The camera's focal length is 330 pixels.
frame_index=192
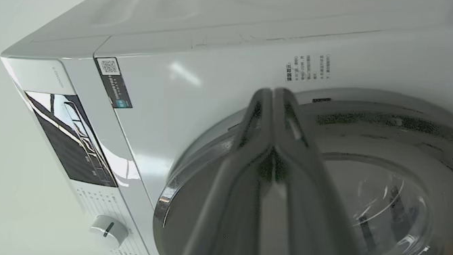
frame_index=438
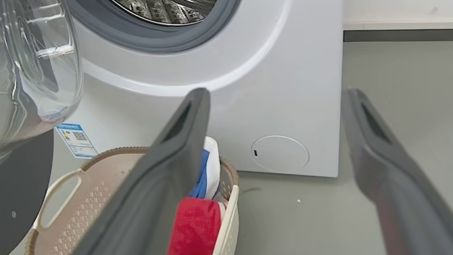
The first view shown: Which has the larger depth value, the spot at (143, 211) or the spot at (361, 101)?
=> the spot at (143, 211)
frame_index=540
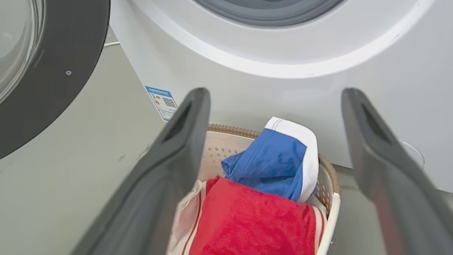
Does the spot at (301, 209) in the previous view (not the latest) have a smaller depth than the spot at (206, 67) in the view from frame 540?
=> nope
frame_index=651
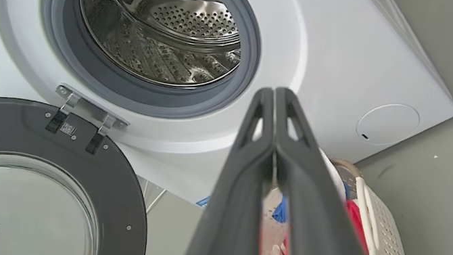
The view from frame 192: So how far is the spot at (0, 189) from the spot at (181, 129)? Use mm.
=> 1370 millimeters
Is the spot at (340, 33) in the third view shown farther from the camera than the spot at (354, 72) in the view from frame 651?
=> nope
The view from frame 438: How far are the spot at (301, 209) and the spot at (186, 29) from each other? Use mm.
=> 404 millimeters
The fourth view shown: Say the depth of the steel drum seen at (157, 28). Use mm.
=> 952 millimeters
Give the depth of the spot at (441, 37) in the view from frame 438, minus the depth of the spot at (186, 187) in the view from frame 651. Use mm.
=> 159 millimeters
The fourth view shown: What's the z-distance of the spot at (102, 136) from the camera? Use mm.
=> 662 millimeters
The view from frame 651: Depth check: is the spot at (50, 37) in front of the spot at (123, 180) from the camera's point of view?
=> yep
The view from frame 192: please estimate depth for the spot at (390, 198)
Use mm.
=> 509 millimeters
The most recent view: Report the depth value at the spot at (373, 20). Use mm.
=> 437 millimeters
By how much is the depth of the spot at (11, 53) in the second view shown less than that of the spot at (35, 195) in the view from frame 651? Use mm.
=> 216 millimeters
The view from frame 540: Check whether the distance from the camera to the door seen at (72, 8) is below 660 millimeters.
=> yep
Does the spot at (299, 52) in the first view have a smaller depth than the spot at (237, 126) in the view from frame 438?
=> yep
